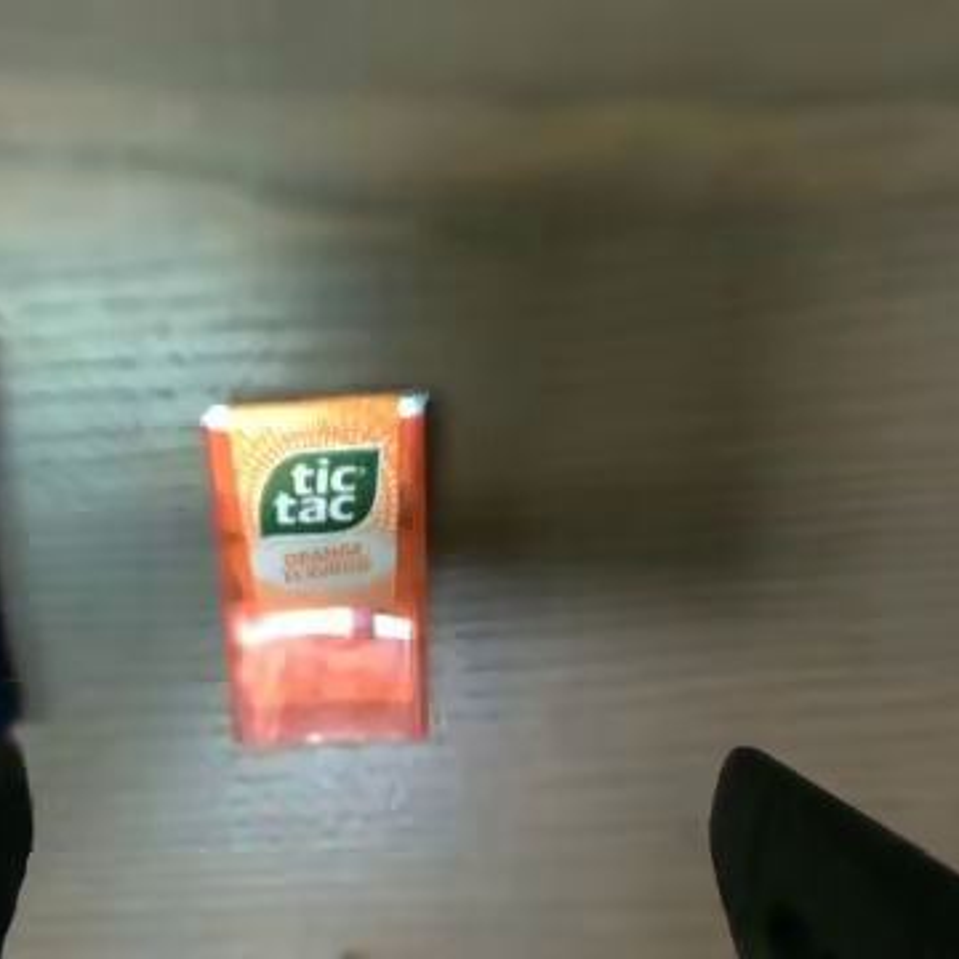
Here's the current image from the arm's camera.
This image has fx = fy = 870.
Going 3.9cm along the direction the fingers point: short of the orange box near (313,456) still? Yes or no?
yes
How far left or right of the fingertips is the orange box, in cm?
left 1.2cm
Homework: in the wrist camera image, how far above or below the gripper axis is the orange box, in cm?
up 0.9cm
